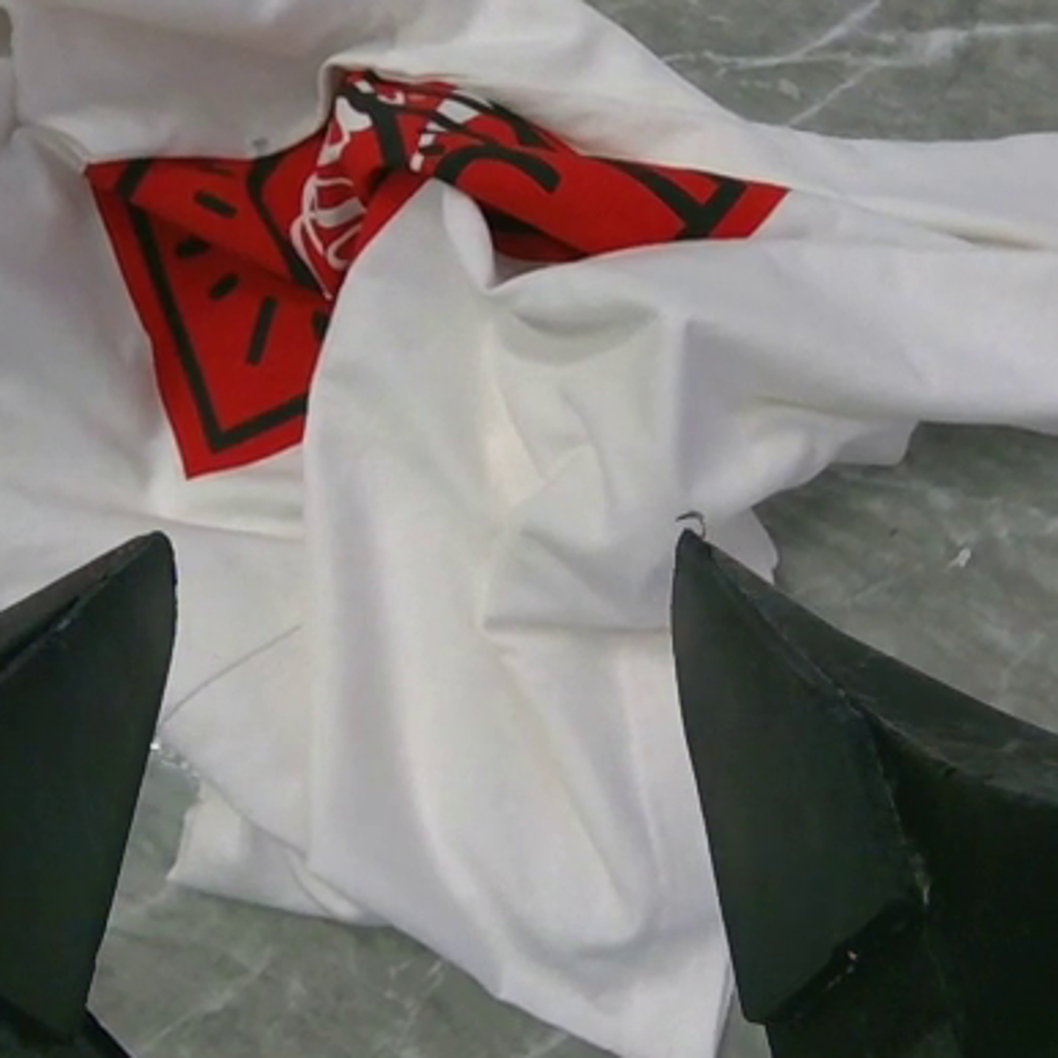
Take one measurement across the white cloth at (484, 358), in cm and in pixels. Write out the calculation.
Actual span ~ 31.4 cm
Edge pixels: (315, 912), (590, 13)
Apparent span = sqrt((590 - 315)**2 + (912 - 13)**2) = 940 px
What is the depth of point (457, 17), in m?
0.40
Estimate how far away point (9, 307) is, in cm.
34.1
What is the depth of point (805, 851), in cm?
9.0
